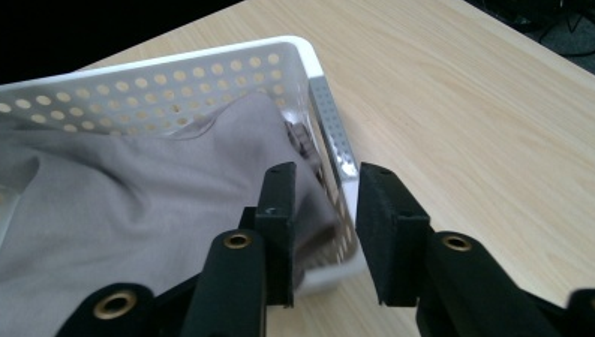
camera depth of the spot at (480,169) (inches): 10
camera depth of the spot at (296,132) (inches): 10
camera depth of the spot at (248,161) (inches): 9
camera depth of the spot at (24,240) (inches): 9
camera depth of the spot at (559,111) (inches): 11
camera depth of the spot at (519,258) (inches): 9
